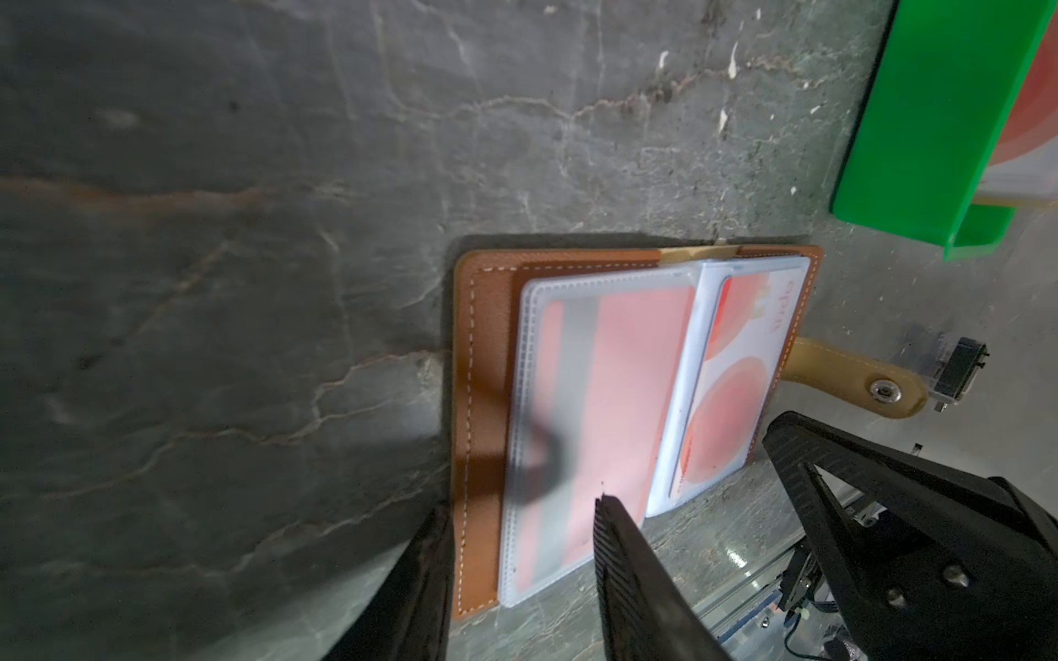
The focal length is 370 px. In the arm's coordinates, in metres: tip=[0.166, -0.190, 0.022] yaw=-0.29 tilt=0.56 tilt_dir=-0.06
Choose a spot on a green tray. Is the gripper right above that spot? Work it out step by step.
Green tray: at (960, 49)
Going straight down, the gripper lands at: (513, 508)
Error right in the picture: about 0.156 m
Error up in the picture: about 0.114 m
Picture right, in the arm's axes = (cos(yaw), sin(yaw)) = (cos(-0.29), sin(-0.29)) = (0.958, -0.286)
Picture up, in the arm's axes = (-sin(yaw), cos(yaw)) = (0.286, 0.958)
Move = error right * picture right + error up * picture up = 0.156 * (0.958, -0.286) + 0.114 * (0.286, 0.958) = (0.182, 0.065) m
Goal = tip + move = (0.166, -0.190) + (0.182, 0.065) = (0.348, -0.125) m
Length of the move = sqrt(0.182^2 + 0.065^2) = 0.193 m
Lined up (within 0.02 m)? 0.193 >= 0.02, so no
